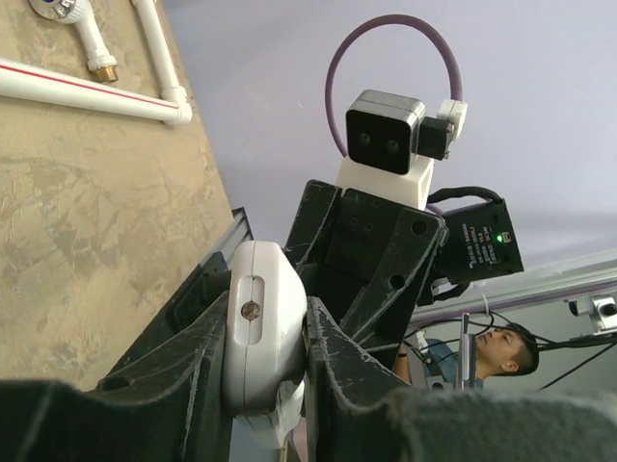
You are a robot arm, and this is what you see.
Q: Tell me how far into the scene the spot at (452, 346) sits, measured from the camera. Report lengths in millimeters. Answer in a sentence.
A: Seen from the camera, the spot at (452, 346) lies at a depth of 850 millimeters.
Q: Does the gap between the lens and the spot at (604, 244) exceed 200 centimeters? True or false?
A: False.
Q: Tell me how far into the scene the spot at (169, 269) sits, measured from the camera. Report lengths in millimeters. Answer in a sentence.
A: Seen from the camera, the spot at (169, 269) lies at a depth of 477 millimeters.
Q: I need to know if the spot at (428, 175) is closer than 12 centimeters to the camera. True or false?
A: False.
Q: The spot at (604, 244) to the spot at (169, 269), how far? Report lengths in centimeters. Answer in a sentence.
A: Measured point to point, the spot at (604, 244) and the spot at (169, 269) are 80.6 centimeters apart.
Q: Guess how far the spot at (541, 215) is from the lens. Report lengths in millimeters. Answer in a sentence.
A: From where the picture was taken, the spot at (541, 215) is about 796 millimeters away.
